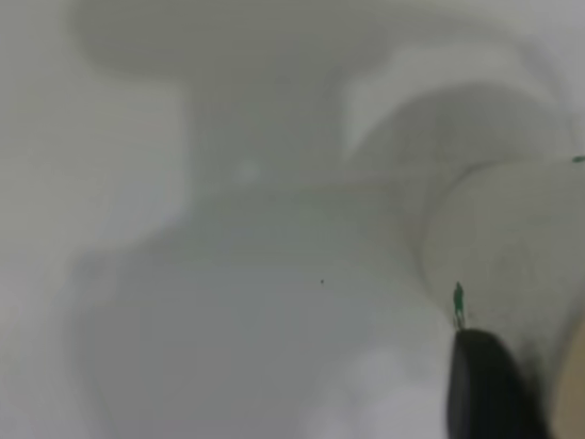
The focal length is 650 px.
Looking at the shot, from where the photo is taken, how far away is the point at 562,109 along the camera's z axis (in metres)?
0.239

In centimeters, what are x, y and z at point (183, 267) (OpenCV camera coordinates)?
(-3.8, 1.7, 23.0)

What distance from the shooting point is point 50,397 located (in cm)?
23.4

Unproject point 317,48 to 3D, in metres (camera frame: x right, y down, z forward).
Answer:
(0.008, -0.058, 0.224)

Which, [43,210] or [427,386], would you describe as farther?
[427,386]

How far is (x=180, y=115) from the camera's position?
22.2cm

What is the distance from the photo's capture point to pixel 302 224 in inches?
9.07

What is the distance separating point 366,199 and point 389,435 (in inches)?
3.59

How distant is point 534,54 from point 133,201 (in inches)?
5.94

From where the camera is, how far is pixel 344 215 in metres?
0.232

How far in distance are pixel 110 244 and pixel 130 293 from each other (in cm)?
1.9

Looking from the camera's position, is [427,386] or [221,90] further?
[427,386]

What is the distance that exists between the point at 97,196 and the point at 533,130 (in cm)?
15.7

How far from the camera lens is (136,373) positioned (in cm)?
23.5

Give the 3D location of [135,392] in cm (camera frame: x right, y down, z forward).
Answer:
(-5.6, 6.2, 23.7)

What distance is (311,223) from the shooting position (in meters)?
0.231

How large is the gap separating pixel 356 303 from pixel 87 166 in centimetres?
10.5

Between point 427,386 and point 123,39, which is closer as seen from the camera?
point 123,39

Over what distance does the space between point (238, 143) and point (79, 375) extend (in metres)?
0.100

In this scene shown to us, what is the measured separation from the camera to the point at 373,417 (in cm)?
24.6

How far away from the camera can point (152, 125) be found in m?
0.221
